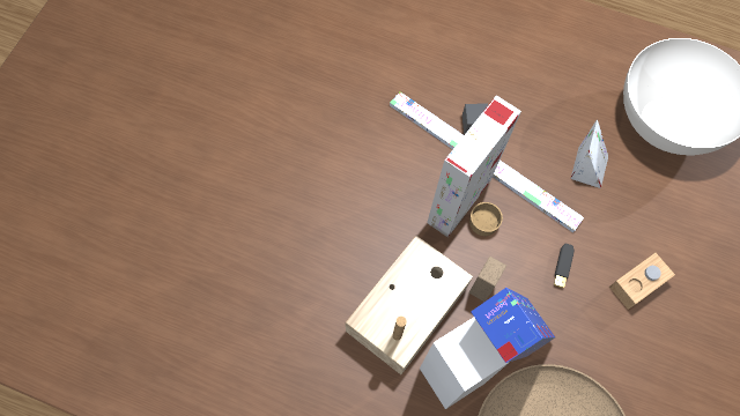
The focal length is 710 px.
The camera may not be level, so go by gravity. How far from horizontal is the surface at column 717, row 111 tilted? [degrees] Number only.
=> 50
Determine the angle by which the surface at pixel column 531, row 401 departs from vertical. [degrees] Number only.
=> 90
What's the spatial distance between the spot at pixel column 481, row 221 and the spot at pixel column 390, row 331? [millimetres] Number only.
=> 189
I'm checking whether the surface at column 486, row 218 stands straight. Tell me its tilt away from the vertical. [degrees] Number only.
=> 90
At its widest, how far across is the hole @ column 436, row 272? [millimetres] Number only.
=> 14
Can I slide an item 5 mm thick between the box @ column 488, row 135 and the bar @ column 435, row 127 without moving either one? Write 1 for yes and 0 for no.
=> 1
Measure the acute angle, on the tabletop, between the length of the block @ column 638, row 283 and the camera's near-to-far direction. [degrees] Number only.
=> 52
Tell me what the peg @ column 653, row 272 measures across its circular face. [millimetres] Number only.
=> 17
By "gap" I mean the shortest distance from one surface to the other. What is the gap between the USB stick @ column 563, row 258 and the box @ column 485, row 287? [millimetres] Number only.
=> 68
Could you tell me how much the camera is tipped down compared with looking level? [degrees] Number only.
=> 68
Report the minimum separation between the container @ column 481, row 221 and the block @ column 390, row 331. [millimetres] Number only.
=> 61
